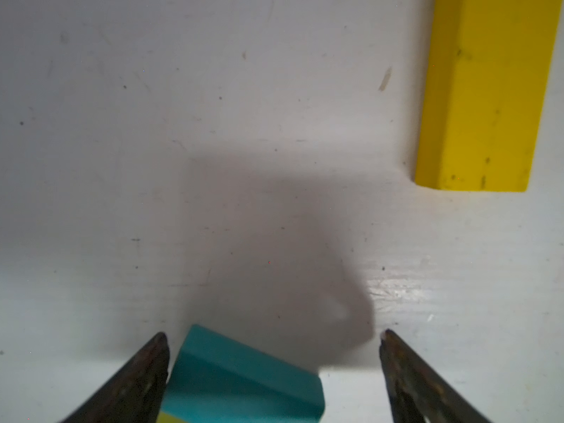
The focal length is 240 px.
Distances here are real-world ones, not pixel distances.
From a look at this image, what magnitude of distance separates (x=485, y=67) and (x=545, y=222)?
0.059 metres

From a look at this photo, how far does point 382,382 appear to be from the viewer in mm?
108

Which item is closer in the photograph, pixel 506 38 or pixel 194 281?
pixel 506 38

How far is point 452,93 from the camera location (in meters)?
0.074

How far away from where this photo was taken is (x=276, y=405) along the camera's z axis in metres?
0.092

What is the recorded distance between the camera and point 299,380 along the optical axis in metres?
0.101

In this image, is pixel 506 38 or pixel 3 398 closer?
pixel 506 38

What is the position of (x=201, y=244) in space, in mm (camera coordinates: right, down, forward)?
(-32, 12, 94)

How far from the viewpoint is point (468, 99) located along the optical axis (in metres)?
0.074

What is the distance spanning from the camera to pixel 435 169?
0.260 feet

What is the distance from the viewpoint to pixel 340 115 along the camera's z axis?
0.085 metres

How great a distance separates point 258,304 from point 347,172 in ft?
0.203

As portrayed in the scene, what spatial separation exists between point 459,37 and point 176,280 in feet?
0.409

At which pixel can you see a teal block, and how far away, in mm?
(242,376), 90 mm

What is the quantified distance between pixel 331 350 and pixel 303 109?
0.308 feet

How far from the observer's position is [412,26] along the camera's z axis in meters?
0.080

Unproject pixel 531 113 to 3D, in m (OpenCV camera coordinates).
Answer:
(0.075, -0.028, 0.075)
